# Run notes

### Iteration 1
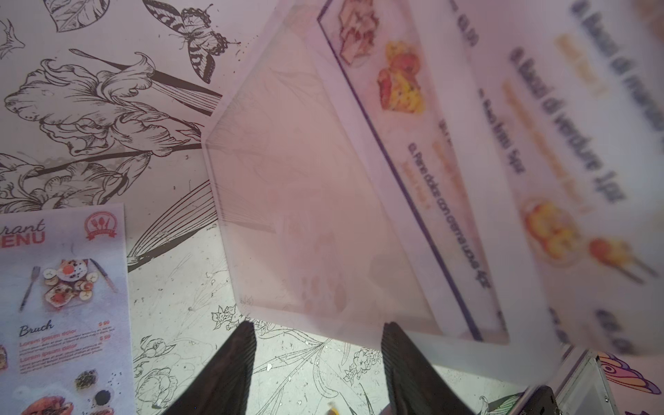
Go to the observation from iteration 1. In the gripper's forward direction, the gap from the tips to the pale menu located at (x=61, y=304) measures 0.060 metres.

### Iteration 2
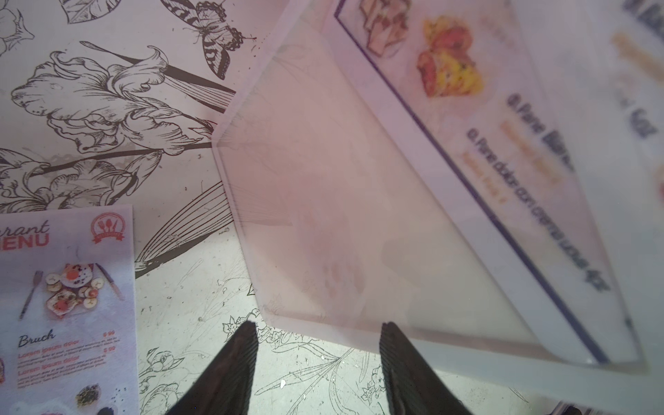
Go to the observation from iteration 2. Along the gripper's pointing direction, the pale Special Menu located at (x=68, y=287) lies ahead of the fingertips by 0.058 metres.

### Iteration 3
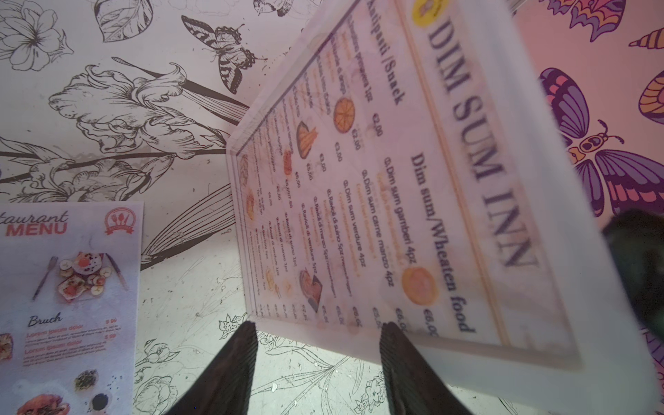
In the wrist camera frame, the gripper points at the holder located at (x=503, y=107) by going up.
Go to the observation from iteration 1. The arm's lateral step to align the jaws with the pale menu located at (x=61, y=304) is 0.193 metres to the left.
